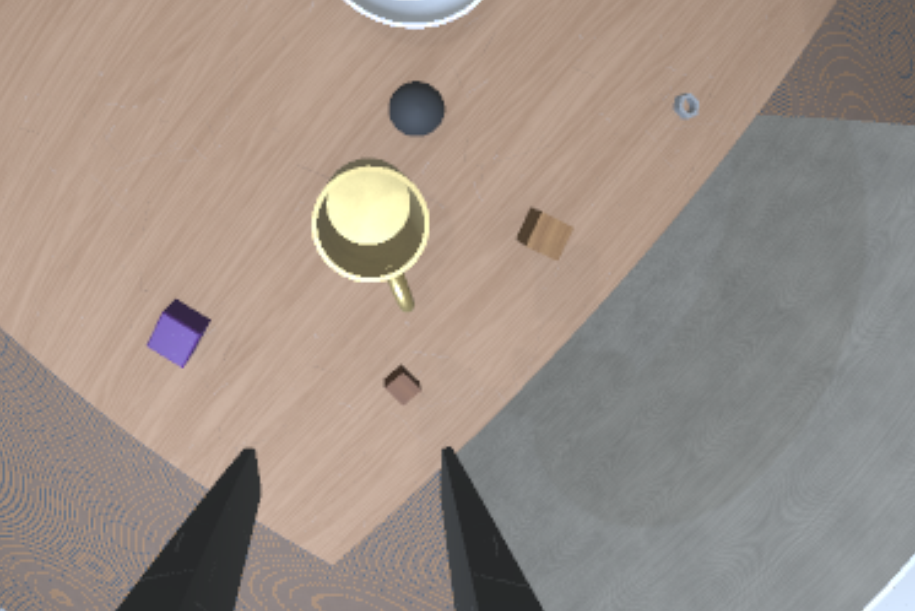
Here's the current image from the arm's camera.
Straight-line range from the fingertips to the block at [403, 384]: 302 mm.
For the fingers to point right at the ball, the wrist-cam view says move up.
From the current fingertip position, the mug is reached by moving 1 mm to the right, 14 mm up and 291 mm forward.
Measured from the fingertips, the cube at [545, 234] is 301 mm away.
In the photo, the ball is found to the right of the gripper.
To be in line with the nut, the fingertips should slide 251 mm to the right.
